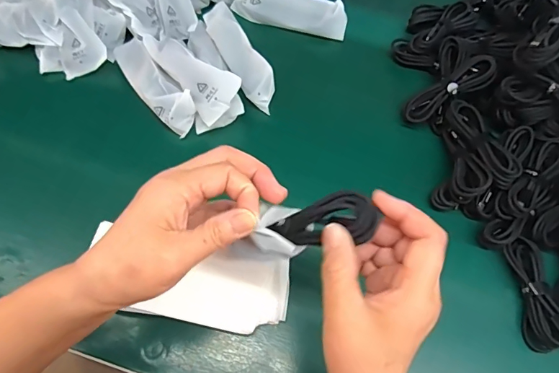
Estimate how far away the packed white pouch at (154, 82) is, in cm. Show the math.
Edges: (115, 48), (192, 126)
Real size ≈ 12.6 cm
Size in the image = √((192 − 115)² + (126 − 48)²) = 110 px
Focal length ≈ 410 px
Distance = focal length × real size ÷ size in the image = 410 × 12.6 ÷ 110 = 47.0 cm
